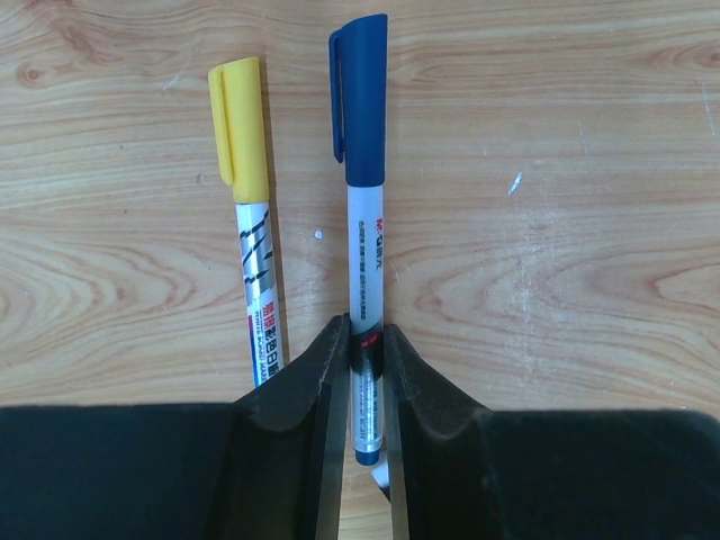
Prompt: Estimate the distance between the fingertips and the pen seen at [236, 100]. Reply in plain English.
Response: 3.2 inches from the fingertips.

